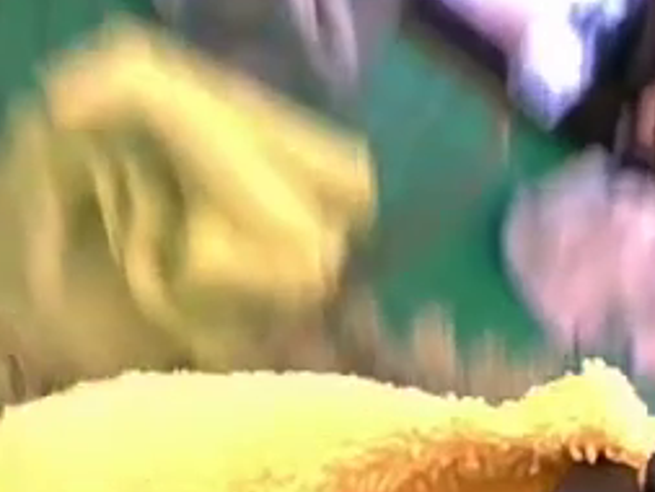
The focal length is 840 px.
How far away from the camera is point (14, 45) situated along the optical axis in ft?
1.79

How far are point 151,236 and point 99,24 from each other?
0.899 feet

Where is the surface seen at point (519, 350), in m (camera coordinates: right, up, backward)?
(0.125, -0.068, -0.539)

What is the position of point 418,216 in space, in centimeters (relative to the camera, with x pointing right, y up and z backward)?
(6.4, 2.0, -58.7)

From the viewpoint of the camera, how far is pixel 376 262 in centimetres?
54.2

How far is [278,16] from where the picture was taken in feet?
1.72

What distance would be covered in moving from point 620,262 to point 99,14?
1.236ft

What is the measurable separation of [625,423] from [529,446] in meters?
0.01

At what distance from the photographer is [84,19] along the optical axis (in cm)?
58.3

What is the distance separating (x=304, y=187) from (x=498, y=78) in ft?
1.27

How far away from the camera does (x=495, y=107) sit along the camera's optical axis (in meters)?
0.71

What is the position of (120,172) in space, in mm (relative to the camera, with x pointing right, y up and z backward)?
(-76, 27, -356)

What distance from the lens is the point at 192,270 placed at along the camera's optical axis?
0.35m

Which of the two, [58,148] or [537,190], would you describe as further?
[537,190]

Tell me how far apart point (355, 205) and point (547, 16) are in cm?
50.9

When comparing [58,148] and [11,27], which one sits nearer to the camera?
[58,148]

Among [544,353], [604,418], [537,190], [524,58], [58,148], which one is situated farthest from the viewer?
[524,58]

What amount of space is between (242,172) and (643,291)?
1.099 feet

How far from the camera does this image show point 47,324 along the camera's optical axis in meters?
0.36

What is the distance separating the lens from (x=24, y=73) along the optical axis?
0.54 metres

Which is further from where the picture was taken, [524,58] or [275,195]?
[524,58]

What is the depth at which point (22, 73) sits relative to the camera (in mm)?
534

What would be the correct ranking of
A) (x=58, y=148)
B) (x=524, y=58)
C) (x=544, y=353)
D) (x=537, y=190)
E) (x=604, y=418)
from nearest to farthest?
(x=604, y=418), (x=58, y=148), (x=544, y=353), (x=537, y=190), (x=524, y=58)
